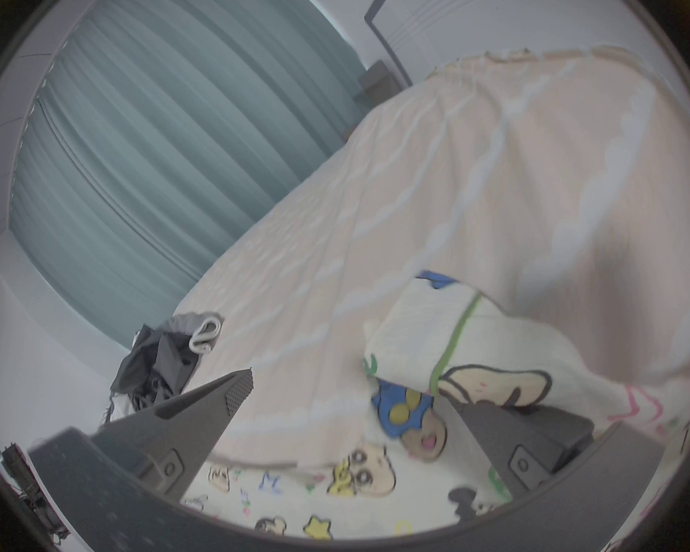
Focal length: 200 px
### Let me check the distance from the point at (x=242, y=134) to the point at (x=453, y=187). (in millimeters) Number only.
1244

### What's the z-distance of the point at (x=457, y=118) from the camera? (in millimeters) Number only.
133

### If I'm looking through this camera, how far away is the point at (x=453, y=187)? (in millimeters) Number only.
132

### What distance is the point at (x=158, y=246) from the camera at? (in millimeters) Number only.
1057

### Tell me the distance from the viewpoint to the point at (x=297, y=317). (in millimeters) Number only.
232

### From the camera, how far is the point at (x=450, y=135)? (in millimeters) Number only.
141

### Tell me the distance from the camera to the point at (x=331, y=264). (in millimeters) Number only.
239

